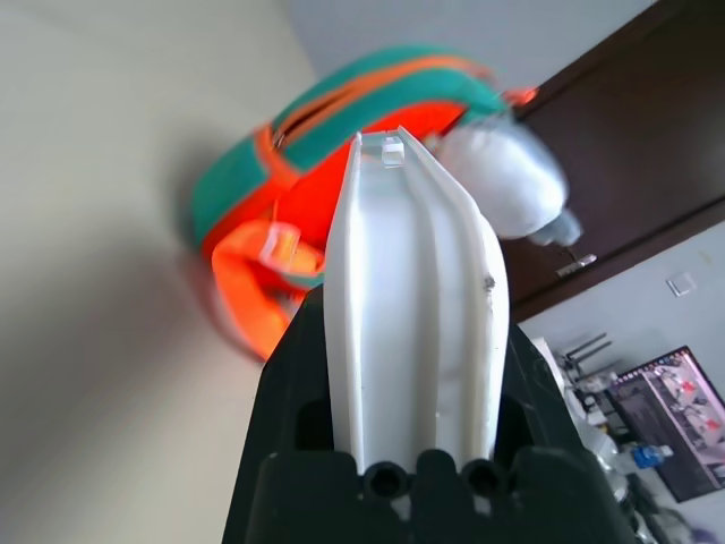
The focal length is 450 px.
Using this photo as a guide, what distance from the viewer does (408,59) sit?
0.997 feet

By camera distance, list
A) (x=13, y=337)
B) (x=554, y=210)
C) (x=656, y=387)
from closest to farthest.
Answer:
(x=13, y=337) → (x=554, y=210) → (x=656, y=387)

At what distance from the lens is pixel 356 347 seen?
0.233ft

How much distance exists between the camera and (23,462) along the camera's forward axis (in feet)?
0.63

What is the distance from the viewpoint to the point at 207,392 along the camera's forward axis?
293mm

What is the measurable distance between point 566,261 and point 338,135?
2129 mm

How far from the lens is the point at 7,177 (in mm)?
246

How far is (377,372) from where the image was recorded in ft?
0.24

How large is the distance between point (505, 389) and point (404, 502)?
0.093ft

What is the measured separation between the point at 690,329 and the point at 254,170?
2.27 m

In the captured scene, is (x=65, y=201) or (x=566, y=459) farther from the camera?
(x=65, y=201)

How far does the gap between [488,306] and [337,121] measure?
0.26m

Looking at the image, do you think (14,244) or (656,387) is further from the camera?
(656,387)

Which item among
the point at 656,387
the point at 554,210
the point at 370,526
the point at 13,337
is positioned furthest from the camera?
the point at 656,387

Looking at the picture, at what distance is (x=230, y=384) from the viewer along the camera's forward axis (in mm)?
313

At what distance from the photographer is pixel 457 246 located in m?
0.07

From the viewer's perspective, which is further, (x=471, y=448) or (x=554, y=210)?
(x=554, y=210)

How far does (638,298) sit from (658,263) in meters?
0.18

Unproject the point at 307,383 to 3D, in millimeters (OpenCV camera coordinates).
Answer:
(-10, 19, 79)

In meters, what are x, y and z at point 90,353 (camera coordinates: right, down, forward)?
(-0.147, 0.041, 0.239)

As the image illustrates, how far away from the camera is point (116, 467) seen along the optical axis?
0.728ft

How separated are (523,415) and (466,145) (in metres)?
0.24

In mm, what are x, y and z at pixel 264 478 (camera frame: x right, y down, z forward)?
(-14, 28, 63)
